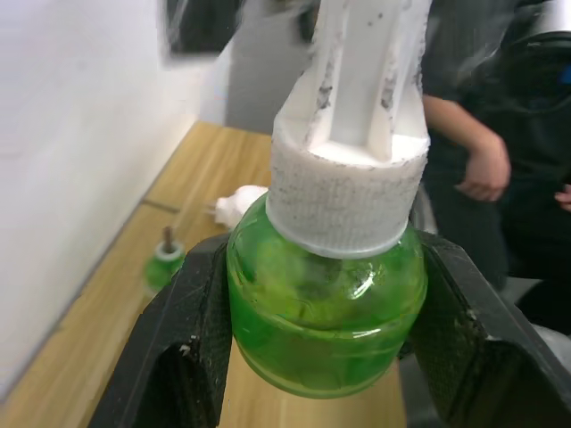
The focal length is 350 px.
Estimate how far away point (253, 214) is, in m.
0.070
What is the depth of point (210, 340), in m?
0.062
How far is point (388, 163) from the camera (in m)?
0.053
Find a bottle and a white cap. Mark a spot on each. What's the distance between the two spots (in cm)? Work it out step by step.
Bottle: pixel (326, 263), depth ~ 6.2 cm
White cap: pixel (350, 155), depth ~ 5.4 cm
Gap across the image ~ 1.8 cm
Depth gap = 6.2 - 5.4 = 0.8 cm
Total distance = sqrt(gap across the image**2 + depth gap**2) = sqrt(1.8**2 + 0.8**2) = 2.0 cm
